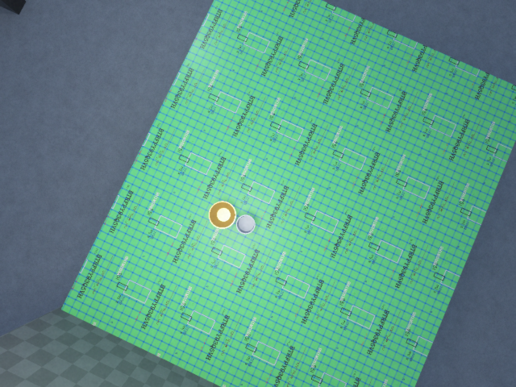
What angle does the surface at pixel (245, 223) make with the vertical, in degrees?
90
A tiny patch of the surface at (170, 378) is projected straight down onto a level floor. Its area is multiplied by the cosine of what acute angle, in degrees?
90
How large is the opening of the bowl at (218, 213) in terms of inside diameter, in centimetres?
8.3
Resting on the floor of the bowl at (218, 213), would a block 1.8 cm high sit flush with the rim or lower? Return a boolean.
True
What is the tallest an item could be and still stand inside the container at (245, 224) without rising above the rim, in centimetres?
4.9
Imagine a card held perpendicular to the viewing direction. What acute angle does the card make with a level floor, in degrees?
3
